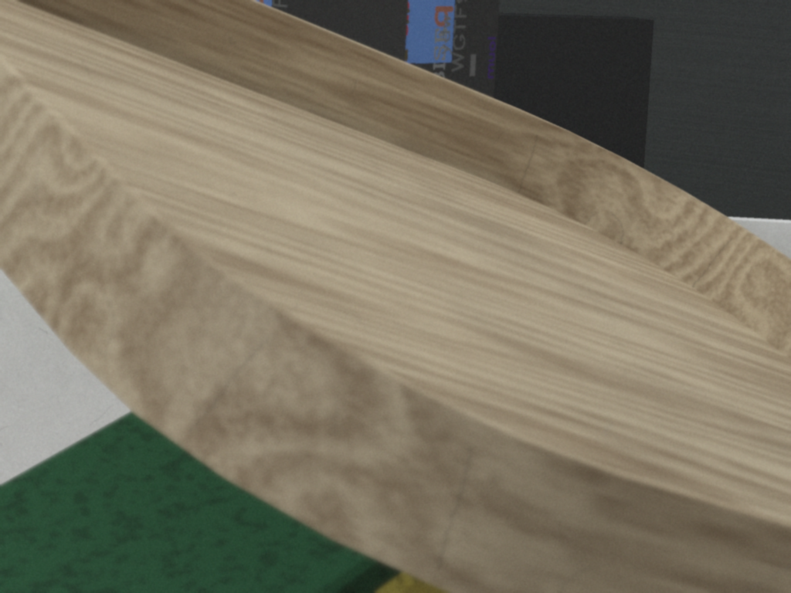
Judging by eye, the point at column 341, row 459 is 29.2 centimetres from the camera.
Taking depth into account, the point at column 622, row 425 and the point at column 0, row 273 are 26.5 centimetres apart.
For the point at column 297, row 384 versus the point at column 673, row 247, the deeper object is the point at column 673, row 247.
